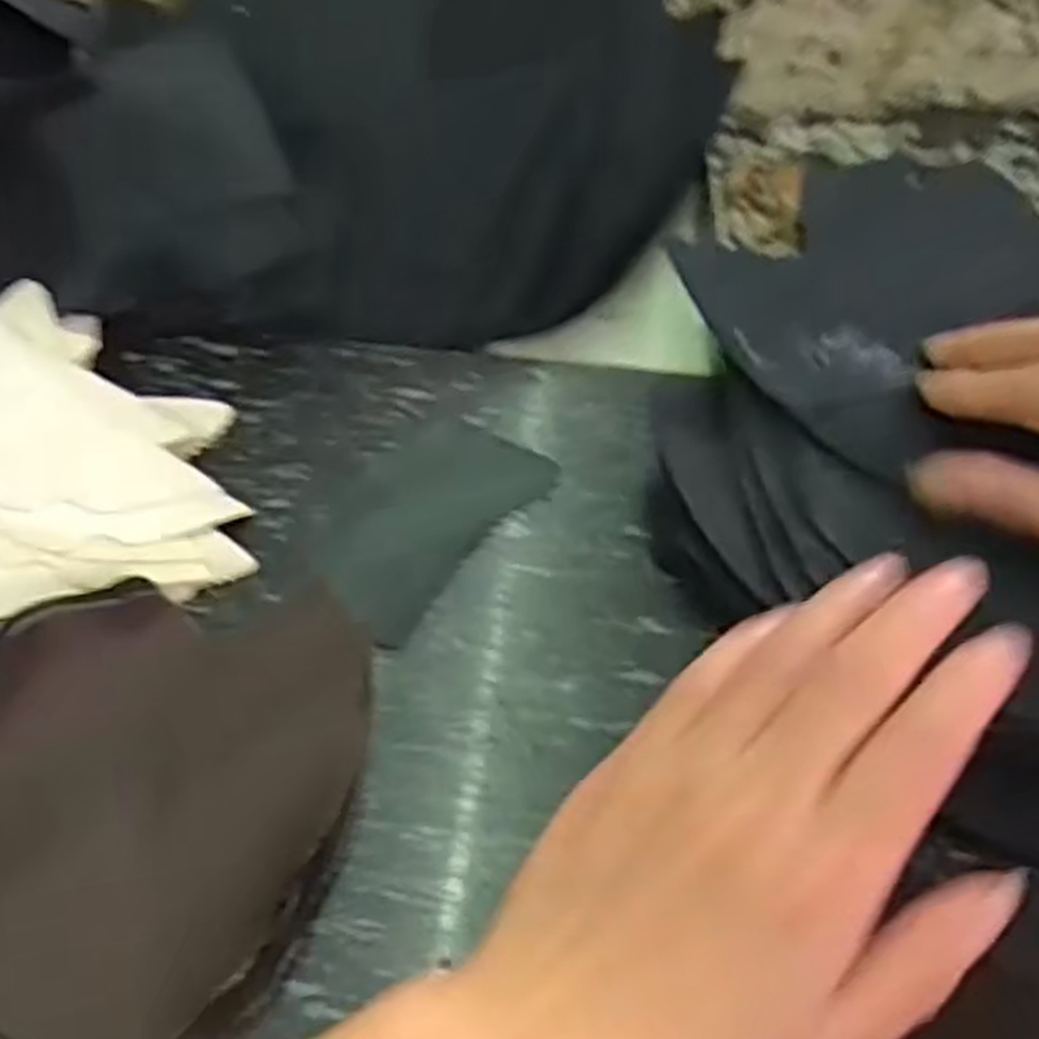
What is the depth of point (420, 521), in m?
0.37
